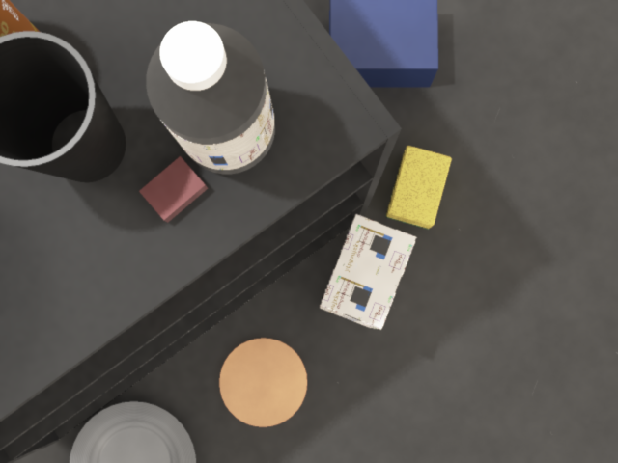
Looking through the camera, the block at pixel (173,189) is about 0.504 metres away.
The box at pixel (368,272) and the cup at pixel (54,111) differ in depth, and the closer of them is the cup.
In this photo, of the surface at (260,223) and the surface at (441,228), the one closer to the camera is the surface at (260,223).
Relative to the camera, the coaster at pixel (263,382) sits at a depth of 0.941 metres.
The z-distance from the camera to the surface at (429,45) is 0.913 metres.
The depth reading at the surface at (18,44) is 0.423 metres.
